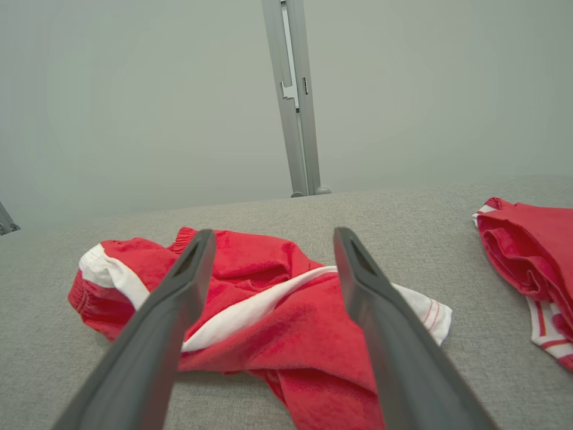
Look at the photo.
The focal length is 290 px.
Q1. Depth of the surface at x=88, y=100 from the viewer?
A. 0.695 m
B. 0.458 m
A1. A

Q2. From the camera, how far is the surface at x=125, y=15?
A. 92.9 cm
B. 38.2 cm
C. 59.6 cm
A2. C

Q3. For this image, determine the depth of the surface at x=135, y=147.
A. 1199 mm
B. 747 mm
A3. B

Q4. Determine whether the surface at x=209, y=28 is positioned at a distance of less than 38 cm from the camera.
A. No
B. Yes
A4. A

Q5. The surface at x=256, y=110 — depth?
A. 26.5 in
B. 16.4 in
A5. A

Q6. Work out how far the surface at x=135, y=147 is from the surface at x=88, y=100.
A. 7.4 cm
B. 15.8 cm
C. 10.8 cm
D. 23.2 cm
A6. B

